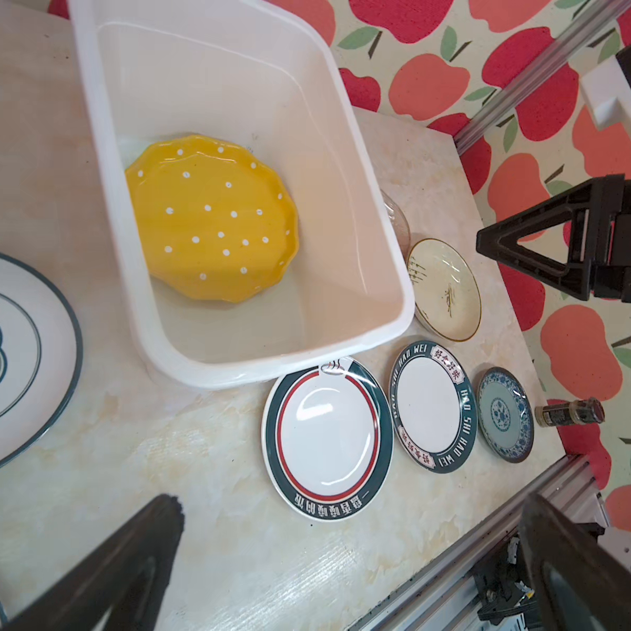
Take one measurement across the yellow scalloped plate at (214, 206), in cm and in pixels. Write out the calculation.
Physical size ~ 19.6 cm
Opposite edges: (197, 135), (236, 302)
Size in pixels = sqrt((236 - 197)**2 + (302 - 135)**2) = 171 px
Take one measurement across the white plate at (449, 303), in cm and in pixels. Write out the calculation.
Physical size ~ 17.3 cm
Opposite edges: (435, 239), (455, 341)
Size in pixels = sqrt((455 - 435)**2 + (341 - 239)**2) = 104 px
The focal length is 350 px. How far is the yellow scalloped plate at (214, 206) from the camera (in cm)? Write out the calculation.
Distance = focal length * physical size / size in pixels = 350 * 19.6 / 171 = 40.1 cm
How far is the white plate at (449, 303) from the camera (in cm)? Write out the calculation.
Distance = focal length * physical size / size in pixels = 350 * 17.3 / 104 = 58.2 cm
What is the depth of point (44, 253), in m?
0.337
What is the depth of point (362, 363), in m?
0.505
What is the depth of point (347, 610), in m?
0.385
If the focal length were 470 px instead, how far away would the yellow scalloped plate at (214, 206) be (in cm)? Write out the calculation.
Distance = focal length * physical size / size in pixels = 470 * 19.6 / 171 = 53.9 cm
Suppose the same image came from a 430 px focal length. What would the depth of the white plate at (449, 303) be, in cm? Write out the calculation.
Distance = focal length * physical size / size in pixels = 430 * 17.3 / 104 = 71.5 cm
